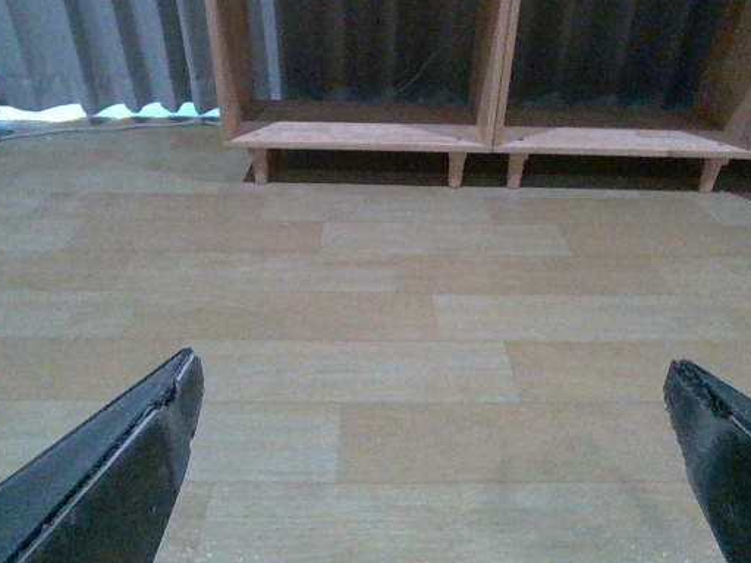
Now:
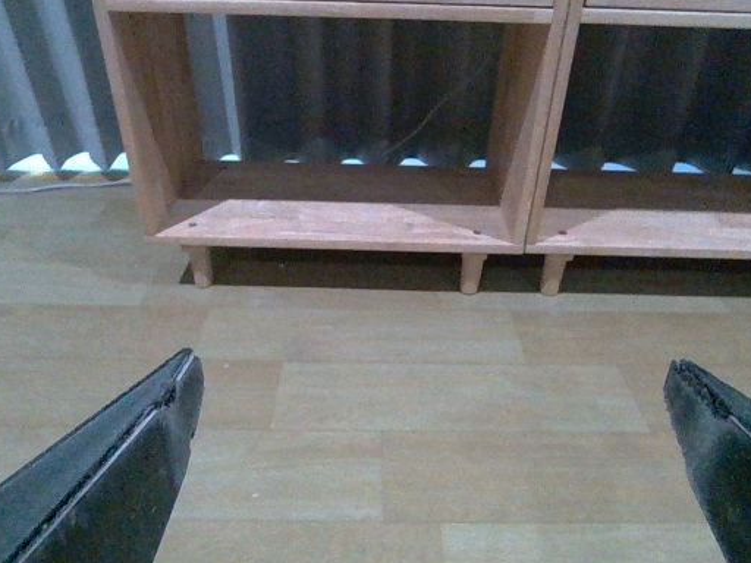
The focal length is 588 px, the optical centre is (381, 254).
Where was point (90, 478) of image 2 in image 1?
on the gripper
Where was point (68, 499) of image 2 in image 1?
on the gripper
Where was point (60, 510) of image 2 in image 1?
on the gripper
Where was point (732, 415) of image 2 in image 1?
on the gripper
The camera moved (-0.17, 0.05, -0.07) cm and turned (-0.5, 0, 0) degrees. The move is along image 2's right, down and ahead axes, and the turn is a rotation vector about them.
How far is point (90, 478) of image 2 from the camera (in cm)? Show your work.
In image 1: it moves with the camera, so can't triangulate
Estimated depth ~ 7.0 cm
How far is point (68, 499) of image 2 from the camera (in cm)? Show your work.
In image 1: it moves with the camera, so can't triangulate
Estimated depth ~ 6.7 cm
